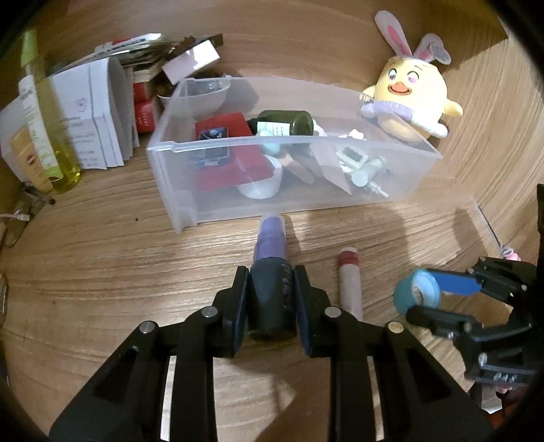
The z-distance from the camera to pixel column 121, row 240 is 6 inches.
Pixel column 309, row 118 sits 8 inches from the camera.
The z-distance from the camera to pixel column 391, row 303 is 5 inches.
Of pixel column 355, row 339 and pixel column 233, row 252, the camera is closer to pixel column 355, row 339.
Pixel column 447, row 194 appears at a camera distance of 10 inches.
